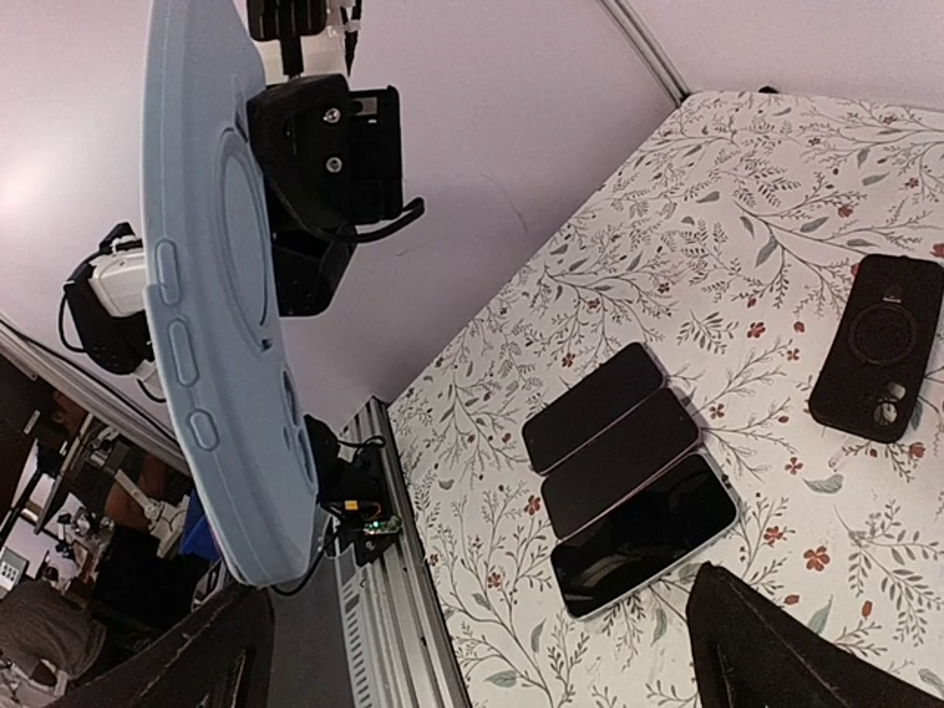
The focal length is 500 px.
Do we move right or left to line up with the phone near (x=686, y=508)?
Right
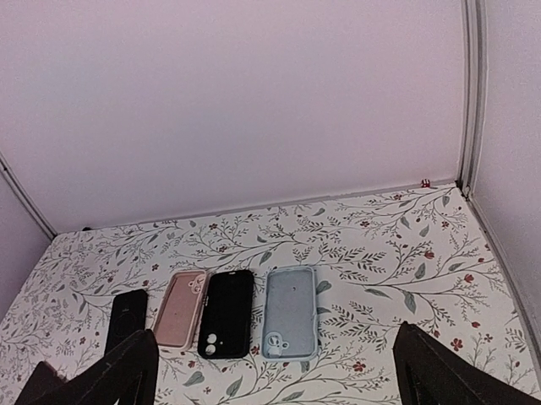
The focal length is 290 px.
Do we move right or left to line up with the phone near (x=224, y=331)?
Left
